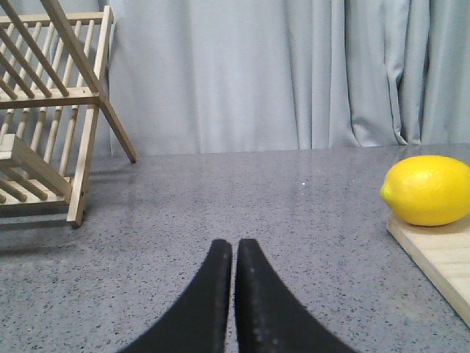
- To keep a napkin apart from the lemon, which side of the photo, right or left, should it be placed on?
- left
- If an object at the centre and the wooden board at pixel <439, 249> were listed from right to left, would the wooden board at pixel <439, 249> be listed before or after the centre object?
- before
